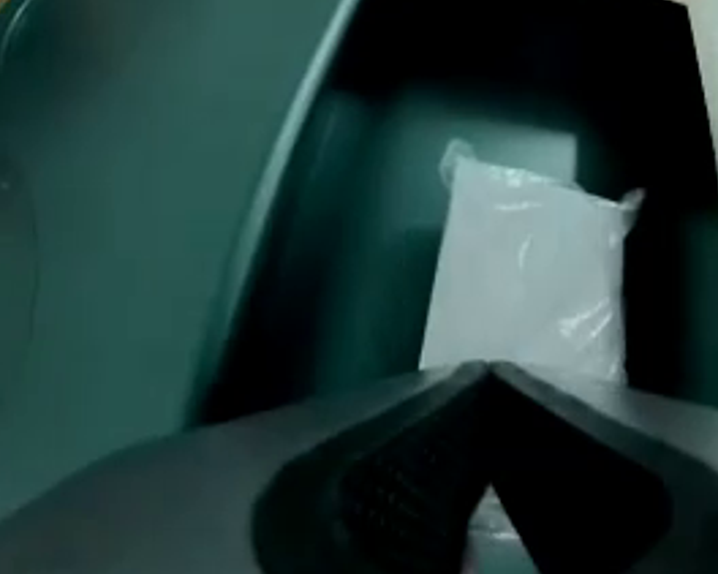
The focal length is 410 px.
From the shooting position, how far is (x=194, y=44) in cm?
11.2

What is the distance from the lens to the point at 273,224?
102 mm

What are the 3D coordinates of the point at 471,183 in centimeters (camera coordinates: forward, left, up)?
(13.1, -3.7, 3.4)

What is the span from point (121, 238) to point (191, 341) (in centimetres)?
3.2

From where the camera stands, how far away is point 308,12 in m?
0.109

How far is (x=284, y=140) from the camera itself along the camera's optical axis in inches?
4.00

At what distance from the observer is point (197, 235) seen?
10.0cm

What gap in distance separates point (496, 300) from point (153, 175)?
10.6cm

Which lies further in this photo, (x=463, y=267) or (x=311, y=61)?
(x=463, y=267)

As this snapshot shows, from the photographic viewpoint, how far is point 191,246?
0.099 m

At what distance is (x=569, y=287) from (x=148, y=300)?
0.399ft

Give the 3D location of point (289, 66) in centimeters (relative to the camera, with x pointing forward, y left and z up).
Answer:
(10.6, 2.2, 5.9)

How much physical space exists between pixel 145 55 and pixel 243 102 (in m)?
0.042

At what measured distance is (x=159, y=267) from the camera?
100 millimetres

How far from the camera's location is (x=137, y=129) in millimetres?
109

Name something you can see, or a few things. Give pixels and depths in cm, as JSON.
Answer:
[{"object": "package", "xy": [531, 276], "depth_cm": 12.9}, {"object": "container", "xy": [436, 28], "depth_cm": 15.8}]
